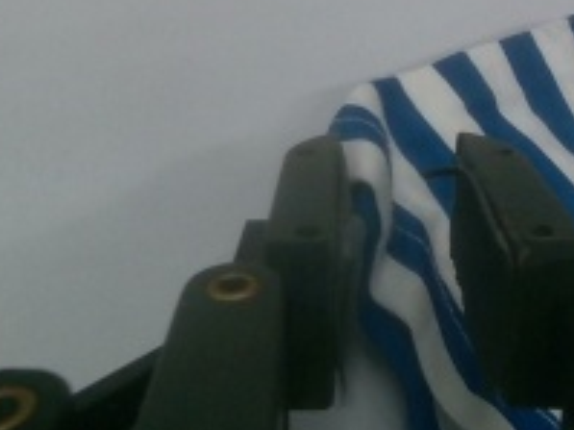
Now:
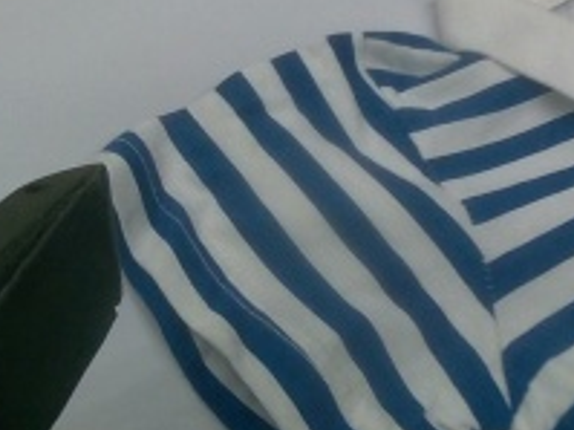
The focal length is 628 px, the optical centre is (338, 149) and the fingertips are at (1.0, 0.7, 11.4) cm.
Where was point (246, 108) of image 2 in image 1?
[477, 103]
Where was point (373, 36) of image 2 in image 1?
out of view
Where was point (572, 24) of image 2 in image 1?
out of view
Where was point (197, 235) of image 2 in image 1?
[438, 266]
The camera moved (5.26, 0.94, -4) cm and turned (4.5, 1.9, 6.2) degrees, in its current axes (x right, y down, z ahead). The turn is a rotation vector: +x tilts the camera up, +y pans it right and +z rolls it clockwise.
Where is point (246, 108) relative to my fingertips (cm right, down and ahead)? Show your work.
Match in image 1: (477, 103)
Lens distortion: small
Without the rotation = (477, 103) rotated by (-4.5, -1.9, -6.2) degrees = (452, 139)
Parallax in x = 452 - 246 = 206 px
Pixels from centre = 452 - 338 = 114 px
Depth = (focal length * move right - pixels from centre * move ahead) / parallax = (628 * 5.26 - 114 * (-4)) / 206 = (3303.28 - (-456)) / 206 = 3759.28 / 206 = 18.2 cm
Right of the camera = (x - centre x) * depth / focal length = (246 - 338) * 18.2 / 628 = -2.7 cm
Down from the camera = (y - centre y) * depth / focal length = (108 - 149) * 18.2 / 628 = -1.2 cm
Offset = (right, down, depth) - fingertips = (-2.7, -1.2, 18.2) - (1.0, 0.7, 11.4) = (-3.7, -1.9, 6.8) cm
Between the fingers? no
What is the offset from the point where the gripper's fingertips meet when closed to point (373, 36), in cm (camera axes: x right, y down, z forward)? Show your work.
Match in image 1: out of view, so can't triangulate
Estimated depth ~ 20.6 cm
Right of the camera = (x - centre x) * depth / focal length = (373 - 338) * 20.6 / 628 = 1.1 cm
Down from the camera = (y - centre y) * depth / focal length = (36 - 149) * 20.6 / 628 = -3.7 cm
Offset = (right, down, depth) - fingertips = (1.1, -3.7, 20.6) - (1.0, 0.7, 11.4) = (0.1, -4.4, 9.2) cm
Between the fingers? no
